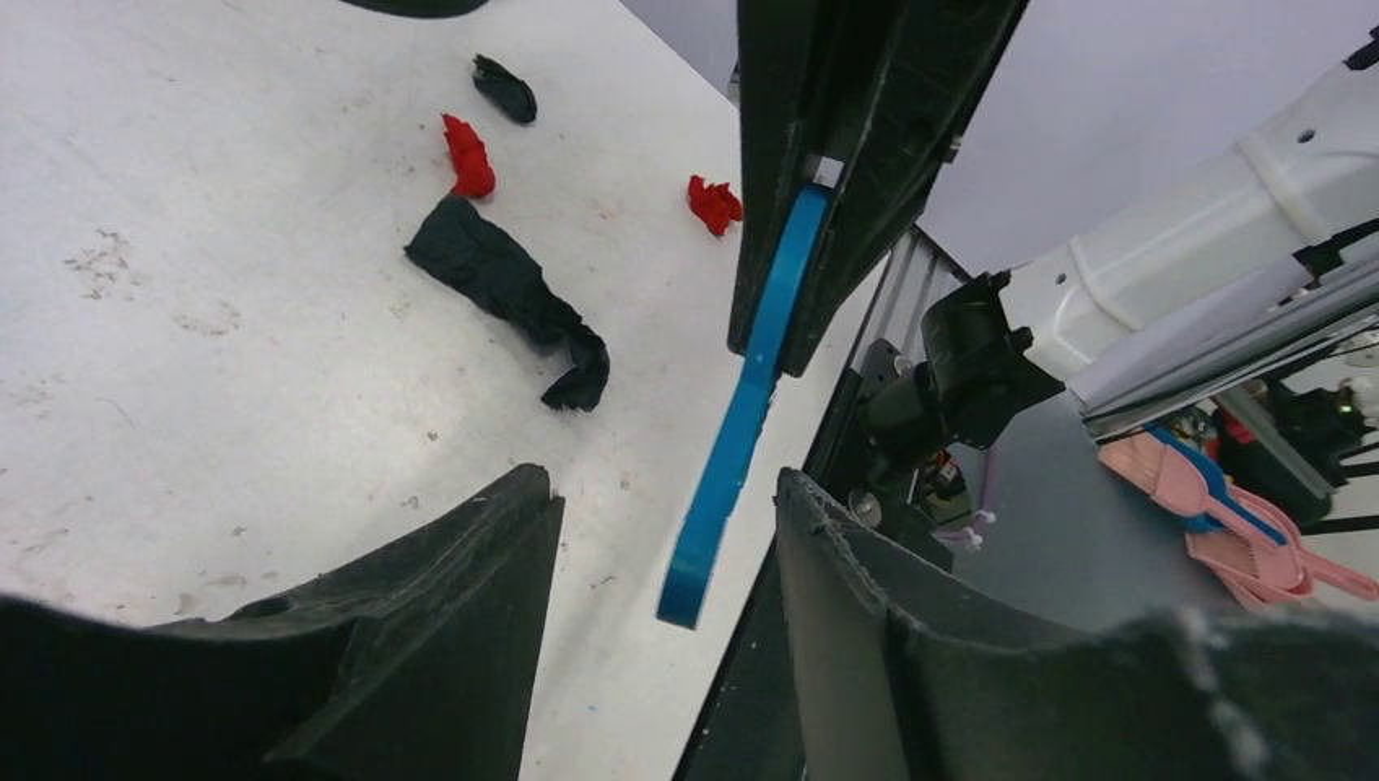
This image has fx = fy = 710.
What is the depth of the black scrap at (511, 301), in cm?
41.1
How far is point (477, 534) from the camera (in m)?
0.10
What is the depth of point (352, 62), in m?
0.45
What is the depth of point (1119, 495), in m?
0.72
